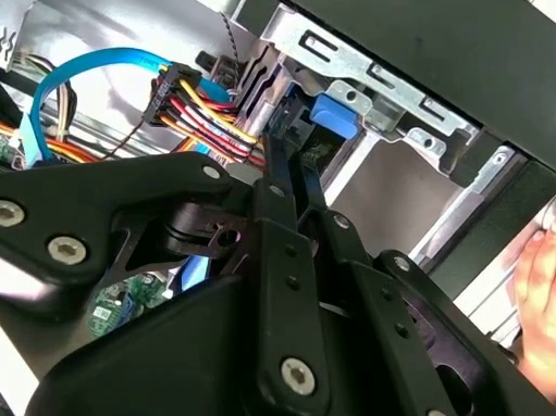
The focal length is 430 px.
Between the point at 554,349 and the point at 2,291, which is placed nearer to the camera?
the point at 2,291

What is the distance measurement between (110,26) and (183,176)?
222 millimetres

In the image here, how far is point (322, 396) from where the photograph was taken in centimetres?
6.4

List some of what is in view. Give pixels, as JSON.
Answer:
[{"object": "light blue flat data cable", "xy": [76, 71]}]

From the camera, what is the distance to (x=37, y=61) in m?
0.24

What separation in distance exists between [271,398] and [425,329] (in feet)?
0.20

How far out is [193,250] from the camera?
111 mm

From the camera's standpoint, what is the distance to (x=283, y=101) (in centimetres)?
16.1

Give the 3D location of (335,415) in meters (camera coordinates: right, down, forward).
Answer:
(0.009, 0.033, 0.071)

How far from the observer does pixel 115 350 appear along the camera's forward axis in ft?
0.20

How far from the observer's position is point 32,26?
0.27 m

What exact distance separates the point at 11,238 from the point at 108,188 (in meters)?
0.02

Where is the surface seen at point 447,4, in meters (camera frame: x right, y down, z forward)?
(0.050, -0.060, 0.127)

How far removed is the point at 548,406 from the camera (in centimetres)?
8.9

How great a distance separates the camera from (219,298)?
8.1cm

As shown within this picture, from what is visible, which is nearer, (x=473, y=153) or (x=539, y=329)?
(x=473, y=153)

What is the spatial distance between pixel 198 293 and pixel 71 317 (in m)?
0.02

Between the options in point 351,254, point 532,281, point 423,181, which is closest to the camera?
point 351,254
